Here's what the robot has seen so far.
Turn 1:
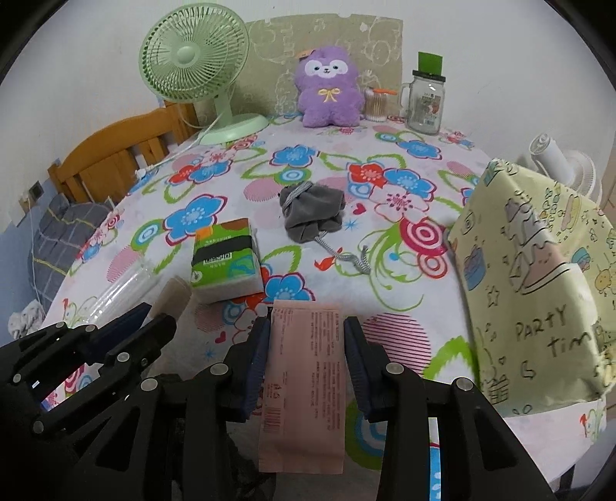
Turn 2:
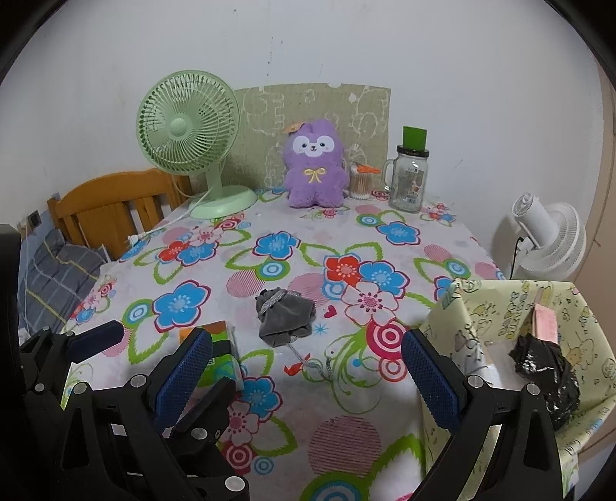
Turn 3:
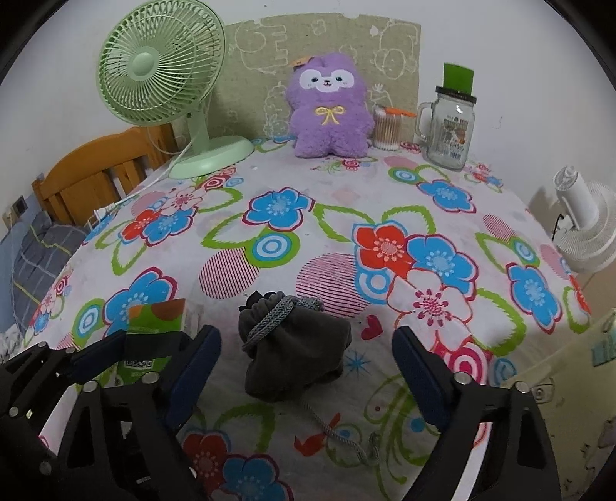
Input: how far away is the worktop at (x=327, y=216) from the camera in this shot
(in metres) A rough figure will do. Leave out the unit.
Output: 0.24
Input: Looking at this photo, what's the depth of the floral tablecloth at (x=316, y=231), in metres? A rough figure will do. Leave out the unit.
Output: 0.22
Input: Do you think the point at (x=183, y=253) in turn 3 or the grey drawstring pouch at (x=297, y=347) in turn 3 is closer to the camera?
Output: grey drawstring pouch at (x=297, y=347) in turn 3
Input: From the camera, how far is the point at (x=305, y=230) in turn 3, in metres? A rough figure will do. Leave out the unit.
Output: 0.22
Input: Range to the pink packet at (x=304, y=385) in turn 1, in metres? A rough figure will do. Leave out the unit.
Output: 0.10
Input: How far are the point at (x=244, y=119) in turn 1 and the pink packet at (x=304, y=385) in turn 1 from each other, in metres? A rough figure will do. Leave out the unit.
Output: 0.56
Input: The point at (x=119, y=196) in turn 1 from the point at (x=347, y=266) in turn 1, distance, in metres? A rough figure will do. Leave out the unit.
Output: 0.98
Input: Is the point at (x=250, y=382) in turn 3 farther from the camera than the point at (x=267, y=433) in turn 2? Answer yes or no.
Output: No
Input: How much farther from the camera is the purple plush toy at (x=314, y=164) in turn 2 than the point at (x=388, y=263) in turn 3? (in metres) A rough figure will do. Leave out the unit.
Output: 0.28
